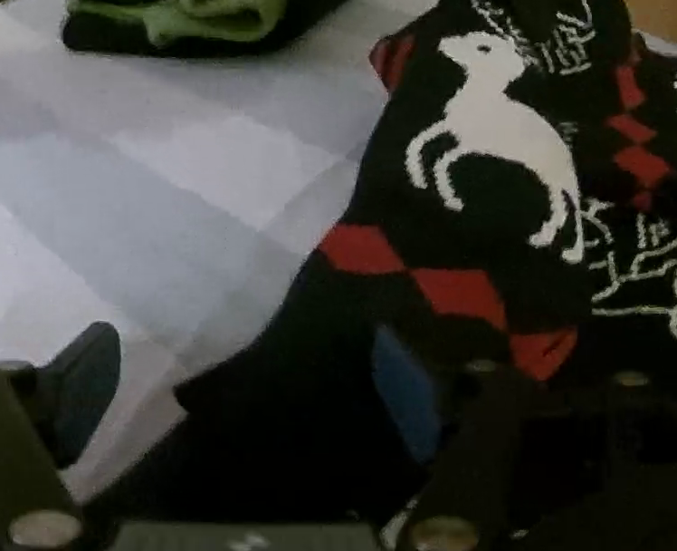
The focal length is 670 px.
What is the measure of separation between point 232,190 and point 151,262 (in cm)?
4.2

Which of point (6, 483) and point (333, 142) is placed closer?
point (6, 483)

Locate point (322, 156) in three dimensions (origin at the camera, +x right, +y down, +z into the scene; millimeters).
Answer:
(-6, -43, 241)

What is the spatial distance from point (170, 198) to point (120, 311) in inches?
2.14

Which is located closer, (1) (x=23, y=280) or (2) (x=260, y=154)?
(1) (x=23, y=280)

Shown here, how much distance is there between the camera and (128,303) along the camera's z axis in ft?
0.605

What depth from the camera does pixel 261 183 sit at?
0.746 feet

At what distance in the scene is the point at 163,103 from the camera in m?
0.273

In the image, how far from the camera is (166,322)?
0.589 ft

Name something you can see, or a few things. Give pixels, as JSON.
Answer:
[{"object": "raised sweater", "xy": [493, 136]}]

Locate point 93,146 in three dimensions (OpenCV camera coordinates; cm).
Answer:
(-9.7, -5.0, 24.9)

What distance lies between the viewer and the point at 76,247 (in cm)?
20.3

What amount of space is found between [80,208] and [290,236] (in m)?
0.076

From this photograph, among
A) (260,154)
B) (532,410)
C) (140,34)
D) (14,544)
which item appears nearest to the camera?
(14,544)

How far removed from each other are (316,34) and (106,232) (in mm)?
173

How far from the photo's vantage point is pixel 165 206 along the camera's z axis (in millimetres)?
218

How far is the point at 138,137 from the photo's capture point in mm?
252

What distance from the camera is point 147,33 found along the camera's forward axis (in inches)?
11.92
